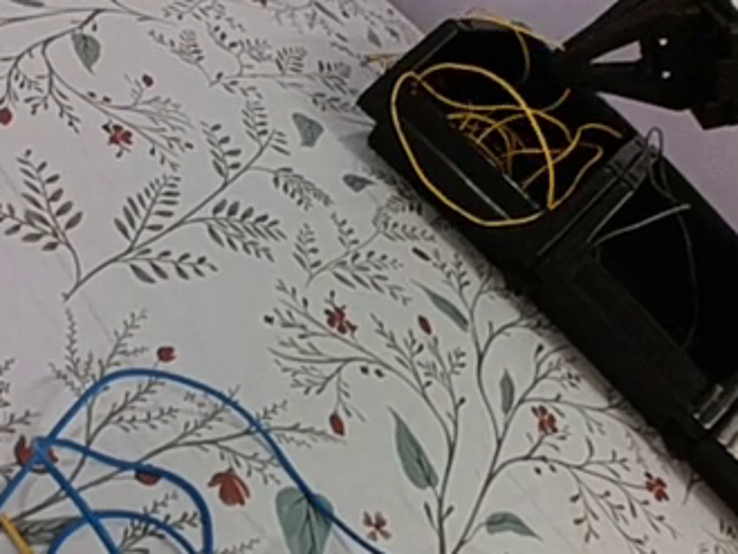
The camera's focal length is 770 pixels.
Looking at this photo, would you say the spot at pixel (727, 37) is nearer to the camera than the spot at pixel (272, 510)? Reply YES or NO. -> NO
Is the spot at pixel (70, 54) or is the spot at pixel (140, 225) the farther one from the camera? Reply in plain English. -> The spot at pixel (70, 54).
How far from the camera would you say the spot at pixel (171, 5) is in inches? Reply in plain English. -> Estimated at 15.5 inches.
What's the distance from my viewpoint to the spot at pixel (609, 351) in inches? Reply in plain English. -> It's about 14.7 inches away.
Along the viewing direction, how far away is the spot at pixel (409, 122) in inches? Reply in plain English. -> Estimated at 14.8 inches.
